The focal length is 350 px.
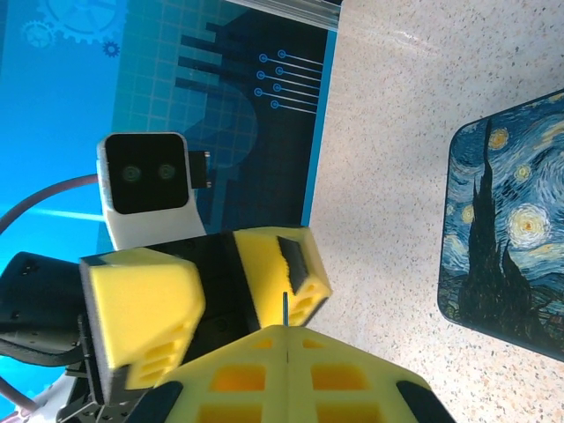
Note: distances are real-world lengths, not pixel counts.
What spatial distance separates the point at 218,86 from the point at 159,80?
114 millimetres

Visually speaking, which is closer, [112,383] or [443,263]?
[112,383]

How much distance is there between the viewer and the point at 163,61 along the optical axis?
68.1 cm

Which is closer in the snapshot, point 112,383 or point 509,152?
point 112,383

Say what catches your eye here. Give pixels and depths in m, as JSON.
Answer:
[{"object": "blue panel", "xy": [54, 115], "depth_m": 0.638}]

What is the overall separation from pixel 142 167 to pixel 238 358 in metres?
0.14

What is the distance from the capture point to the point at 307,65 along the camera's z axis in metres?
0.76

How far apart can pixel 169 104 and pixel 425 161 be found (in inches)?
20.60

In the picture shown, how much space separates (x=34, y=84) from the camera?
0.63 meters

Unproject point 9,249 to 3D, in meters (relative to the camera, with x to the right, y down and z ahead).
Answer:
(-0.508, 0.065, 0.633)

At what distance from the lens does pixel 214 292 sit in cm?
18.4

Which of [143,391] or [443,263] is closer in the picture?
[143,391]

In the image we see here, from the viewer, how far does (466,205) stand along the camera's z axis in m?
0.22

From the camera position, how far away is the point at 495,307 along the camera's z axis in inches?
7.36

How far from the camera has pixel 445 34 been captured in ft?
1.21

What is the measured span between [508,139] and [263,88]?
0.61m

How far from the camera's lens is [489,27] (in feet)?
1.02

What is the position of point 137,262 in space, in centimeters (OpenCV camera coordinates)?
(-4.9, 1.6, 11.4)
